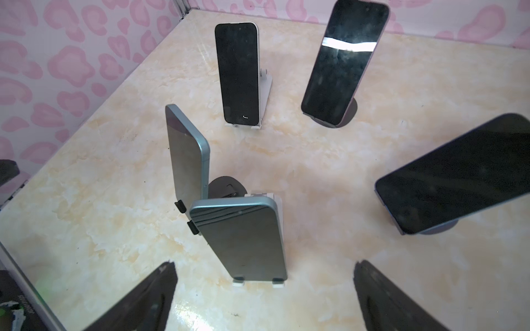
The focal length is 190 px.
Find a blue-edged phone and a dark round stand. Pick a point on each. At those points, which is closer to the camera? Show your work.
Blue-edged phone: pixel (238, 224), depth ~ 15.5 cm
Dark round stand: pixel (223, 187), depth ~ 31.2 cm
Compare the depths: 15.5 < 31.2
Closer: blue-edged phone
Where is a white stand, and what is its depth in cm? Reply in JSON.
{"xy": [265, 78], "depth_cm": 39.0}
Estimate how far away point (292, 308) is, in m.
0.23
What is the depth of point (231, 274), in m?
0.23
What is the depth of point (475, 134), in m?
0.20
